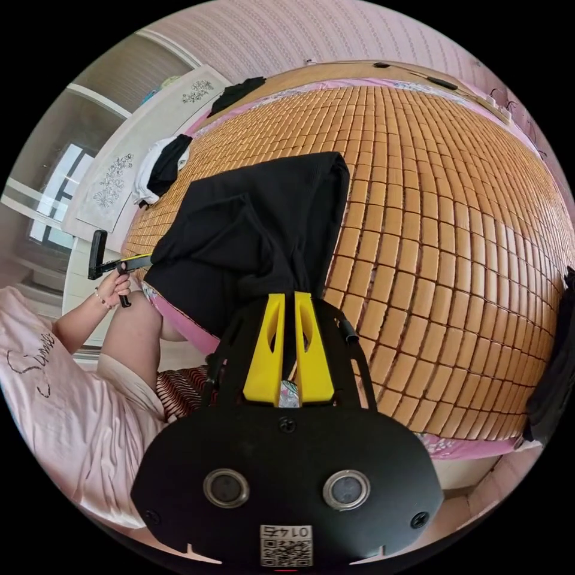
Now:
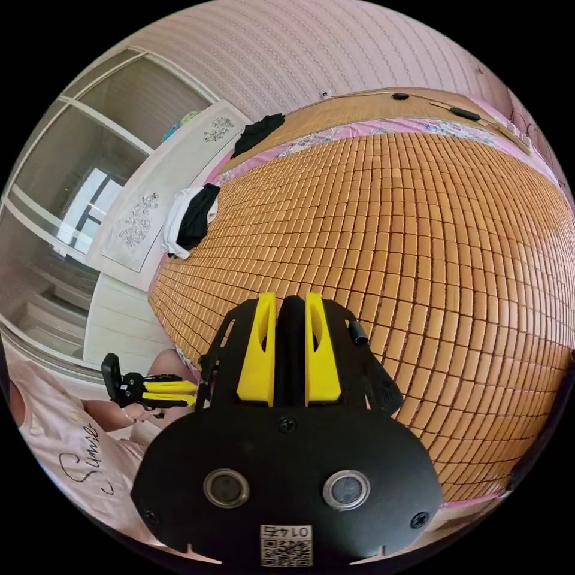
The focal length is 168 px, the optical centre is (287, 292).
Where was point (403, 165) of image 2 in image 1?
[359, 103]
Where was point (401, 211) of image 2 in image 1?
[348, 128]
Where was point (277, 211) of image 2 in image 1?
[240, 145]
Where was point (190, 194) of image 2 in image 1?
[163, 143]
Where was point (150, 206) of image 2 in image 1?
[124, 166]
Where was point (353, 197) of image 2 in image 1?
[308, 125]
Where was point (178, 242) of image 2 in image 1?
[148, 186]
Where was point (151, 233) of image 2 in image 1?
[124, 192]
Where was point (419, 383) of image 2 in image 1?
[368, 249]
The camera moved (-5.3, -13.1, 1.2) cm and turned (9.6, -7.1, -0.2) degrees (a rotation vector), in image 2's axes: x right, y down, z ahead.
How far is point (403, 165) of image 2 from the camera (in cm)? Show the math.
Match in image 1: (359, 103)
Lens distortion: too large to triangulate
Depth by eye ≈ 25.8 cm
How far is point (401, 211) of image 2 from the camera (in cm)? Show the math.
Match in image 1: (348, 128)
Lens distortion: too large to triangulate
Depth by eye ≈ 23.7 cm
